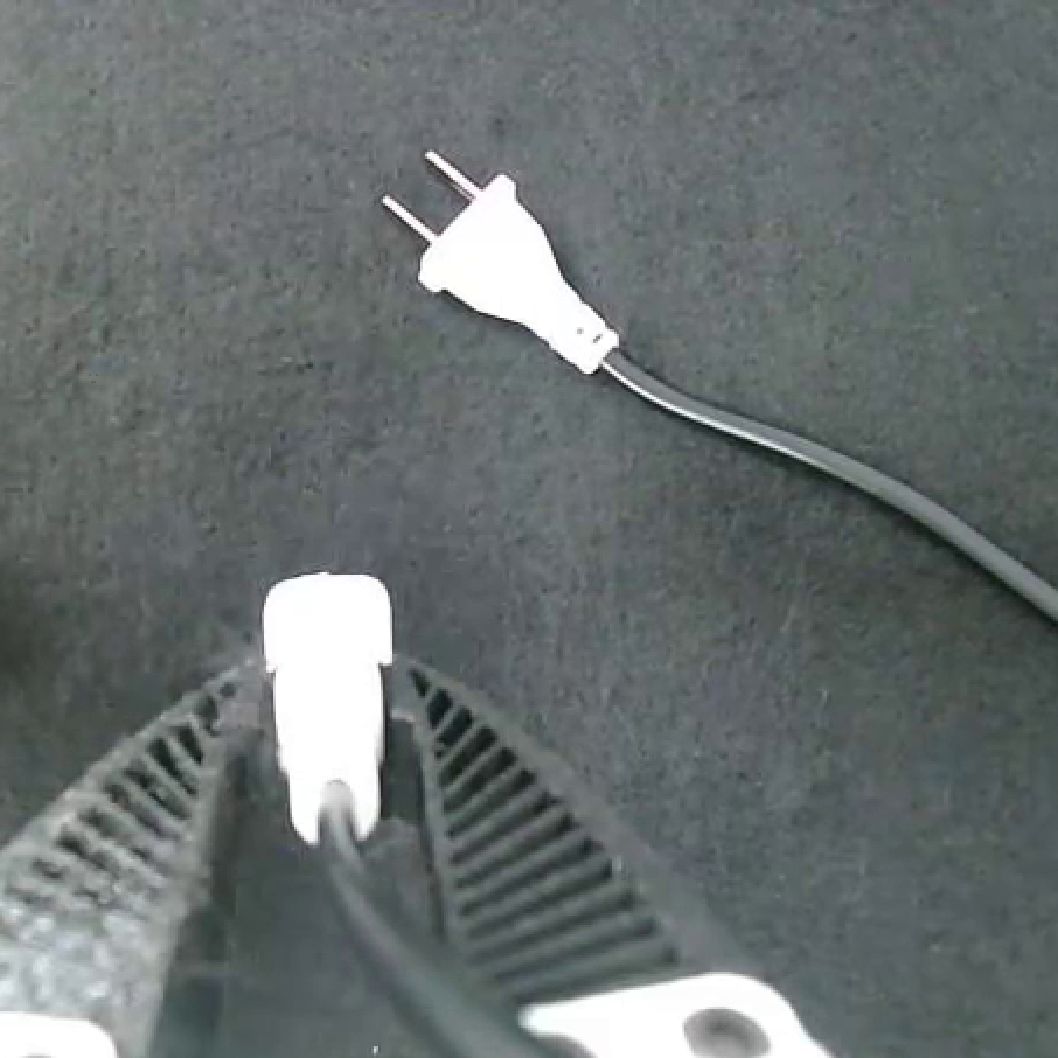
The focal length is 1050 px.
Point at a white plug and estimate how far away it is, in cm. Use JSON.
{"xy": [323, 666], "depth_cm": 12.7}
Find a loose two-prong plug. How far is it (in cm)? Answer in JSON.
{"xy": [505, 255], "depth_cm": 20.6}
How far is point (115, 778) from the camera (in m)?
0.11
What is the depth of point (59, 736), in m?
0.22
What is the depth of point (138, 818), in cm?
10.2
